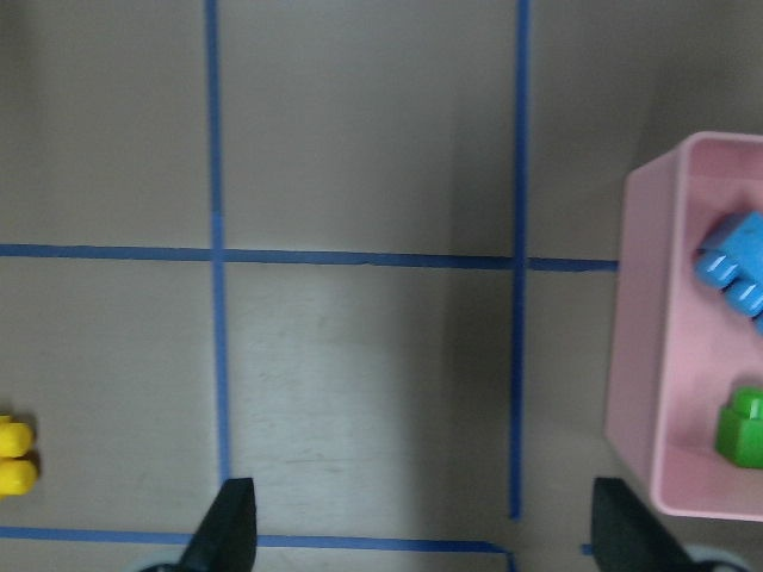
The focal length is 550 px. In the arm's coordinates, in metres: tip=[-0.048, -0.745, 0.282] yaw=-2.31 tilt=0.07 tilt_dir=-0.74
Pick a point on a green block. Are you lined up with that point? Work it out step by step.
Green block: pixel (740, 422)
Going straight down, the gripper lands at: (403, 343)
Gap right in the image ≈ 0.255 m
Gap up in the image ≈ -0.060 m
Image right, in the arm's axes = (cos(yaw), sin(yaw)) = (cos(-2.31), sin(-2.31)) = (-0.674, -0.739)
Image up, in the arm's axes = (-sin(yaw), cos(yaw)) = (0.739, -0.674)
Move = gap right × image right + gap up × image up = 0.255 × (-0.674, -0.739) + (-0.060) × (0.739, -0.674) = (-0.216, -0.148) m
Goal = tip + move = (-0.048, -0.745) + (-0.216, -0.148) = (-0.264, -0.893) m
Distance to move = √((-0.216)² + (-0.148)²) = 0.262 m
Lined up (within 0.02 m)? 0.262 ≥ 0.02, so no
